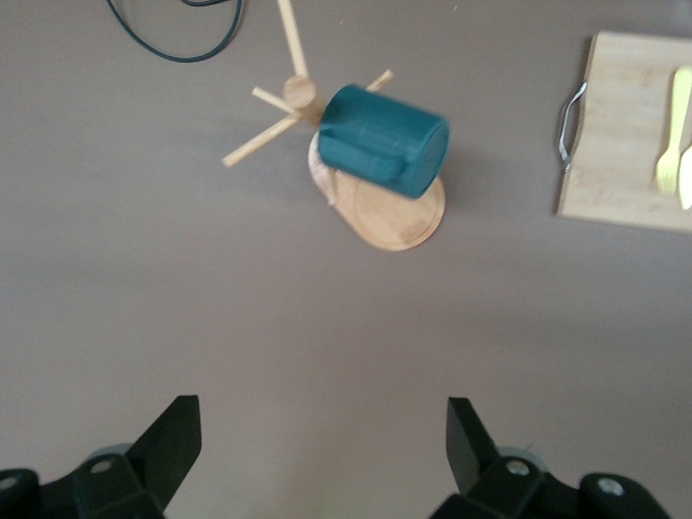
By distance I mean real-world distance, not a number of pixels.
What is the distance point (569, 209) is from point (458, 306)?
0.20 meters

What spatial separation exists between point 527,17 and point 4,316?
2.998 ft

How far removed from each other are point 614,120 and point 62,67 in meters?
0.79

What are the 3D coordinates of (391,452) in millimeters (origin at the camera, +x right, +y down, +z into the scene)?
(68, 301, 667)

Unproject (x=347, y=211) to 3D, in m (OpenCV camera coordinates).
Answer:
(-0.003, -0.076, 0.606)

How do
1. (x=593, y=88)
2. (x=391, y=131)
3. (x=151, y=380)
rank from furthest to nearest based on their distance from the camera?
(x=151, y=380)
(x=593, y=88)
(x=391, y=131)

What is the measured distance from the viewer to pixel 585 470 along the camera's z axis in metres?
0.65

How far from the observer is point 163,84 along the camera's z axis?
610 mm

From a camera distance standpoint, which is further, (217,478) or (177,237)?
(217,478)

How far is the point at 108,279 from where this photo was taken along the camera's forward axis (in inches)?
25.95

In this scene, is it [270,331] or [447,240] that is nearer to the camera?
[447,240]

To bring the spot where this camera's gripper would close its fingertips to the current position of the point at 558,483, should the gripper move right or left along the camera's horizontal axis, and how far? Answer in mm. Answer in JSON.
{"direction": "right", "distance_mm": 63}

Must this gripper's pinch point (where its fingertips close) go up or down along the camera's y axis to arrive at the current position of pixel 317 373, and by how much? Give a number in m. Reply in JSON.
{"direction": "down", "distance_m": 0.109}

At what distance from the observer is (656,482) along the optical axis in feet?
2.10

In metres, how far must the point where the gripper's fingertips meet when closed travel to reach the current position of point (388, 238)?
0.46

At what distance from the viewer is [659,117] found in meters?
0.55

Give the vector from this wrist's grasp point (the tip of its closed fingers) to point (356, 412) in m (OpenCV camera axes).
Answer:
(0.021, 0.172, 0.497)

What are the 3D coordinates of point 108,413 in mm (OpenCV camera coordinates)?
(-402, 249, 694)

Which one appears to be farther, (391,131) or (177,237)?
(177,237)

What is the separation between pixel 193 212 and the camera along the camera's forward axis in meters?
0.63

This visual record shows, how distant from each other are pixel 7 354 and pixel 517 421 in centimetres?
83.4

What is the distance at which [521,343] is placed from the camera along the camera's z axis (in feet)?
2.05

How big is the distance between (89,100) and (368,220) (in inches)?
17.88

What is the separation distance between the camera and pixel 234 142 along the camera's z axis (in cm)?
61.5

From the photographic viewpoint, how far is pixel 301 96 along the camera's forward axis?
317mm

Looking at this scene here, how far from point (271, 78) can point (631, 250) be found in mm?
571

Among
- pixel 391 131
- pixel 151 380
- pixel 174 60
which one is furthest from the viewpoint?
pixel 151 380
